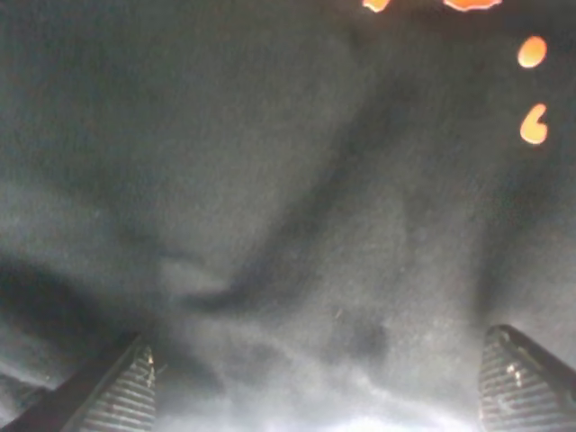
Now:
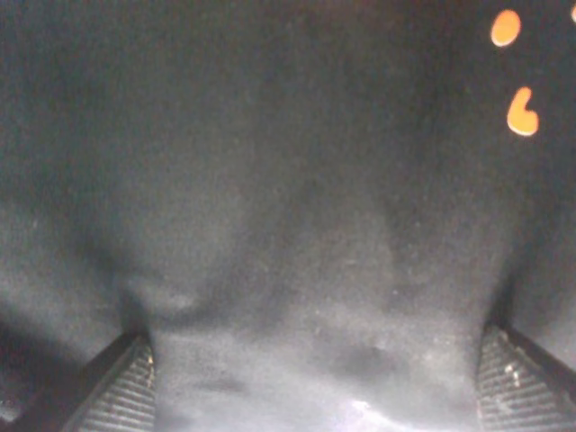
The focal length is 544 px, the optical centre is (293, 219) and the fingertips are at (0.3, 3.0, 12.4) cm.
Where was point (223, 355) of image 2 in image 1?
[251, 341]
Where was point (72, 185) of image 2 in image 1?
[131, 180]
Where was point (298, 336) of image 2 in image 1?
[320, 320]
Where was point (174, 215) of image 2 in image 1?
[218, 207]
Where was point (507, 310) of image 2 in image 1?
[503, 298]
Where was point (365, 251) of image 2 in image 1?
[384, 234]
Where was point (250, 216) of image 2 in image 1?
[284, 207]
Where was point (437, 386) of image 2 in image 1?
[435, 365]
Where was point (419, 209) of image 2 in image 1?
[432, 199]
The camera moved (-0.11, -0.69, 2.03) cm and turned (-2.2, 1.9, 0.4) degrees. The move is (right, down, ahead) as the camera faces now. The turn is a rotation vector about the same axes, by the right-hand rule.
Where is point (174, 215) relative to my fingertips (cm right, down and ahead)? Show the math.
Same point in image 1: (218, 207)
Lens distortion: small
With the camera's turn undone = (218, 207) rotated by (2.2, -1.9, -0.4) degrees = (199, 187)
Shift in y = 187 - 215 = -28 px
Pixels from centre = 187 - 219 = -32 px
Depth = (focal length * move down - pixels from centre * move ahead) / shift = (544 * (-0.69) - (-32) * 2.03) / (-28) = (-375.36 - (-64.96)) / (-28) = -310.4 / (-28) = 11.1 cm
Right of the camera = (x - centre x) * depth / focal length = (174 - 293) * 11.1 / 544 = -2.4 cm
Down from the camera = (y - centre y) * depth / focal length = (215 - 219) * 11.1 / 544 = -0.1 cm
Offset = (right, down, depth) - fingertips = (-2.4, -0.1, 11.1) - (0.3, 3.0, 12.4) = (-2.7, -3.1, -1.3) cm
Between the fingers? no
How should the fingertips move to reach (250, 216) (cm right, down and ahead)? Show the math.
Same point in image 1: (284, 207)
Lens distortion: small
With the camera's turn undone = (284, 207) rotated by (2.2, -1.9, -0.4) degrees = (266, 186)
Shift in y = 186 - 216 = -30 px
Pixels from centre = 186 - 219 = -33 px
Depth = (focal length * move down - pixels from centre * move ahead) / shift = (544 * (-0.69) - (-33) * 2.03) / (-30) = (-375.36 - (-66.99)) / (-30) = -308.37 / (-30) = 10.3 cm
Right of the camera = (x - centre x) * depth / focal length = (250 - 293) * 10.3 / 544 = -0.8 cm
Down from the camera = (y - centre y) * depth / focal length = (216 - 219) * 10.3 / 544 = -0.1 cm
Offset = (right, down, depth) - fingertips = (-0.8, -0.1, 10.3) - (0.3, 3.0, 12.4) = (-1.1, -3.1, -2.1) cm
Between the fingers? no
